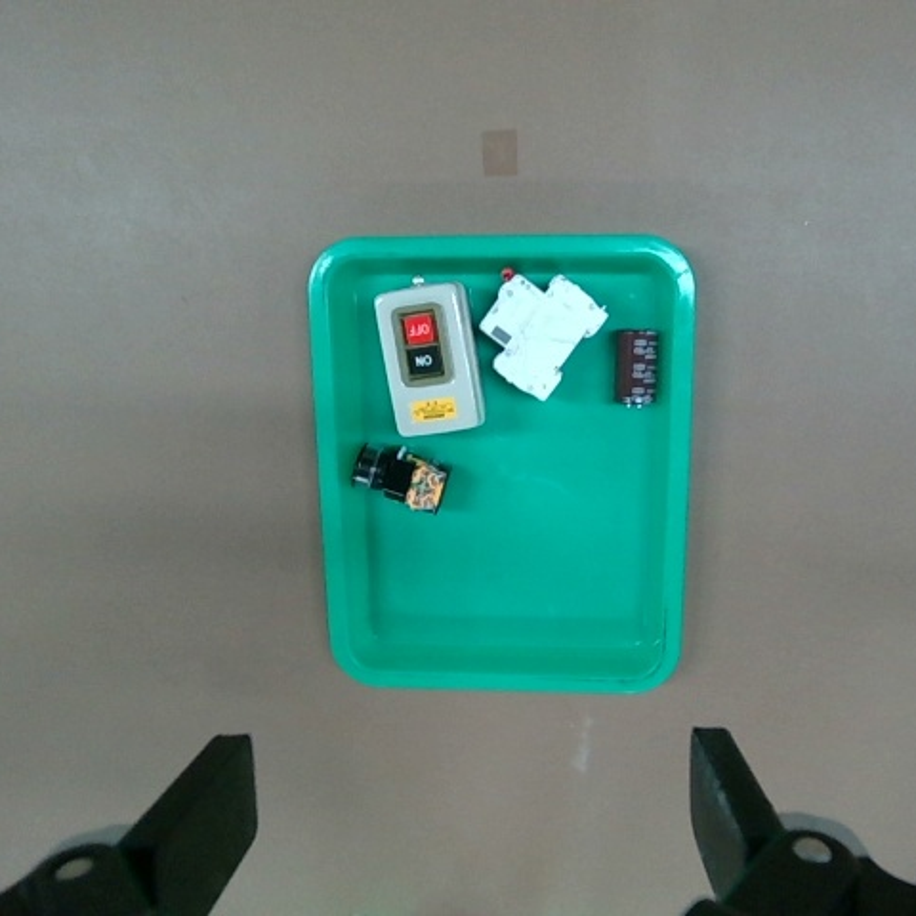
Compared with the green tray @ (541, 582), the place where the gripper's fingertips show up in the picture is lower.
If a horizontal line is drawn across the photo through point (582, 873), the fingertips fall above it.
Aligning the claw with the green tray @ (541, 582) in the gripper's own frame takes 23 mm right and 63 mm down.
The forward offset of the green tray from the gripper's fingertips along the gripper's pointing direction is 402 mm.
